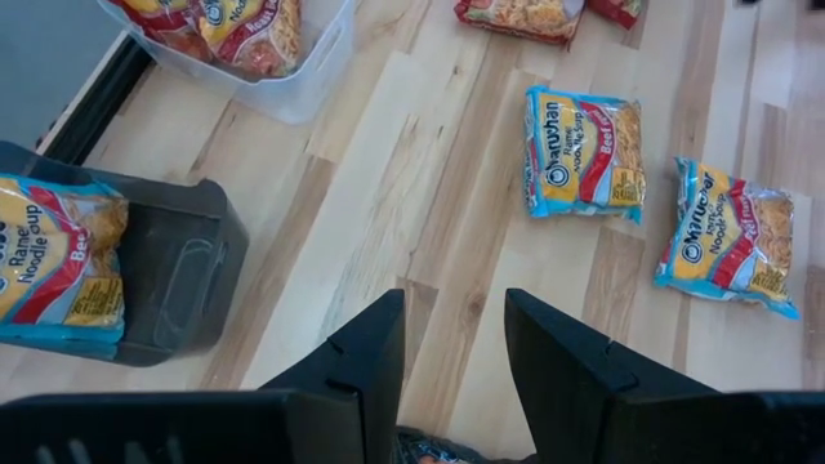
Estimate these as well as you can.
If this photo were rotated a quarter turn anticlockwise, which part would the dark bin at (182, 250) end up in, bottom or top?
bottom

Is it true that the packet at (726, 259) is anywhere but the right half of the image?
no

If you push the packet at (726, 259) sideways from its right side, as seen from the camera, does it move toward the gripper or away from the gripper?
toward the gripper

